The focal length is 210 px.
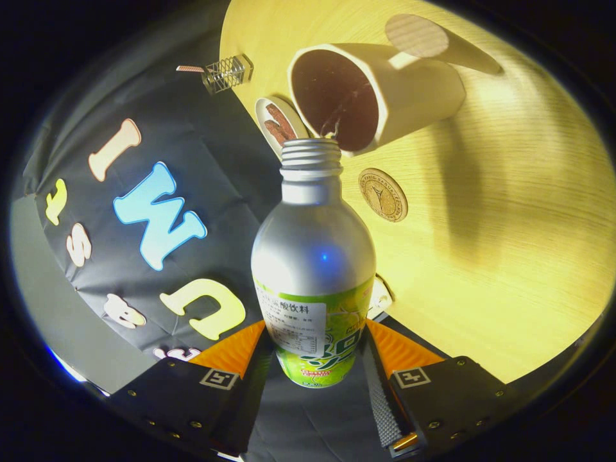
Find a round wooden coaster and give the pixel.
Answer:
(383, 194)

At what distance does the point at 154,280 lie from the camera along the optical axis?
0.652 metres

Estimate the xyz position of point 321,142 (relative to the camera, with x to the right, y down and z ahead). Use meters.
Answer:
(0.005, -0.044, 0.082)

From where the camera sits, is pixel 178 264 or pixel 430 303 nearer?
pixel 430 303

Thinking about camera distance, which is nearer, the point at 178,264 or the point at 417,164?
the point at 417,164

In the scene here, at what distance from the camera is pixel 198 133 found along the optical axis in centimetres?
60.4

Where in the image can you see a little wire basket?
(228, 72)

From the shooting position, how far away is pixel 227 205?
68.3 cm

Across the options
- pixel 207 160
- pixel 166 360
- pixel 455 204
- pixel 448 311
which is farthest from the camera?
pixel 207 160

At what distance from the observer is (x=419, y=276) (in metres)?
0.353

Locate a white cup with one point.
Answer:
(407,90)

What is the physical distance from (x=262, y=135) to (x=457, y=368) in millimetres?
793

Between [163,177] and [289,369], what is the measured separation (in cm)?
77.7

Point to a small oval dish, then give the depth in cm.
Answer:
(278,122), 37.7 cm

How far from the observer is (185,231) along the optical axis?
659 millimetres

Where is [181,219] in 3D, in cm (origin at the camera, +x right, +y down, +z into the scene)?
(-44.7, -5.0, 65.0)

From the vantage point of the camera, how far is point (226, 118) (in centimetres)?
61.6

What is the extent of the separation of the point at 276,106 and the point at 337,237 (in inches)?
14.41

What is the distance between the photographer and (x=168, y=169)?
602 millimetres

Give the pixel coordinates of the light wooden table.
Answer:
(509,224)

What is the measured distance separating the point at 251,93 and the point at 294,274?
0.577 metres

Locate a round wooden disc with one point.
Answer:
(417,35)

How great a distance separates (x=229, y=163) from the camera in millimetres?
656
